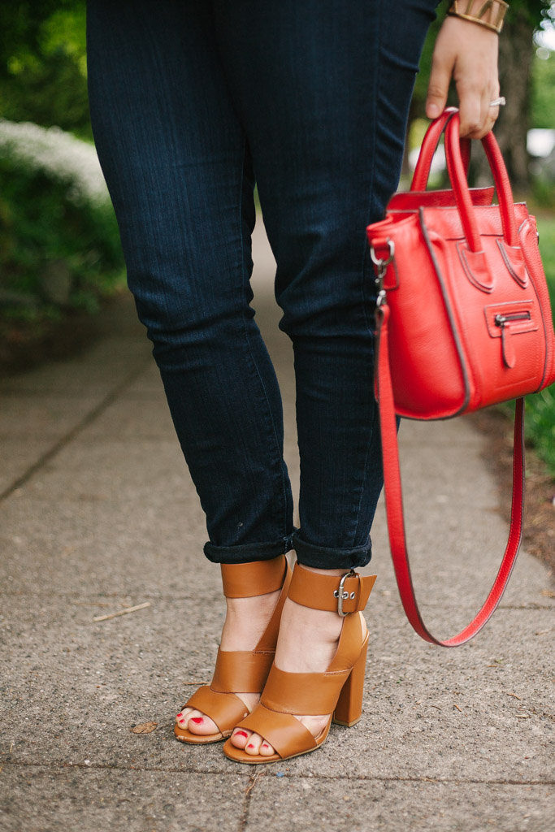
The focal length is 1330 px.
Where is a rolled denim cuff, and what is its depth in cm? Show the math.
Pixel: (248, 551)
Edge pixels: (205, 555), (292, 546)
Size in pixels = √((292 − 205)² + (555 − 546)²) = 87 px
True size ≈ 9.3 cm
Depth = focal length × true size / size in pixels = 1330 × 9.3 / 87 = 142.2 cm
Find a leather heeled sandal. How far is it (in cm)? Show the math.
Pixel: (314, 686)
Edge pixels: (274, 761), (357, 574)
Size in pixels = √((357 − 274)² + (761 − 574)²) = 205 px
True size ≈ 21.4 cm
Depth = focal length × true size / size in pixels = 1330 × 21.4 / 205 = 138.8 cm
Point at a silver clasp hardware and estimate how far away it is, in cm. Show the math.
Pixel: (382, 269)
Edge pixels: (378, 306), (388, 237)
Size in pixels = √((388 − 378)² + (306 − 237)²) = 70 px
True size ≈ 6.5 cm
Depth = focal length × true size / size in pixels = 1330 × 6.5 / 70 = 123.5 cm
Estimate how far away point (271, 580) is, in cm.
143.1
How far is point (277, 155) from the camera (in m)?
1.296
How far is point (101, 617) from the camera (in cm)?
170.4
